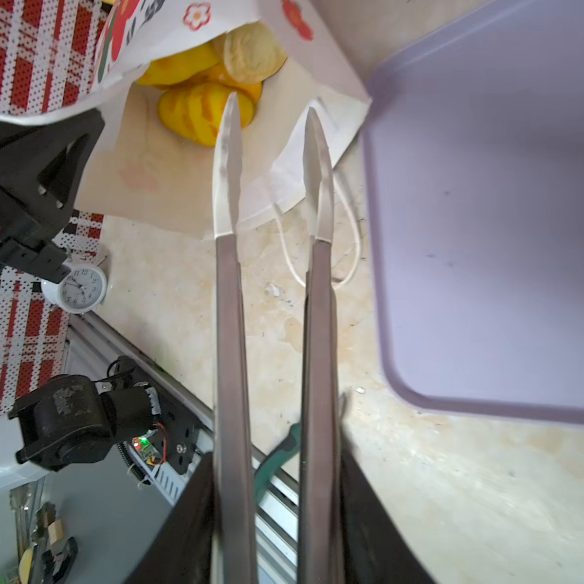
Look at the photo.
The TCP must translate sideways to align with the lilac tray located at (557,202), by 185 mm to the right.
Right now, the round bun located at (251,49) is 341 mm from the gripper tips.
To bring the jaws onto the lilac tray located at (557,202) vertically in the wrist view, the gripper should travel 38 mm up.
Counting only the direction the gripper points, the lilac tray located at (557,202) is ahead of the jaw tips by 146 mm.
